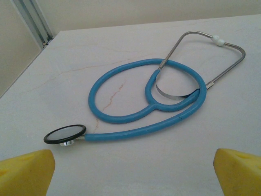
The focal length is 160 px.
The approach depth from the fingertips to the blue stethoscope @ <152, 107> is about 11.0 centimeters.
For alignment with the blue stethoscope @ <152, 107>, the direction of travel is right.
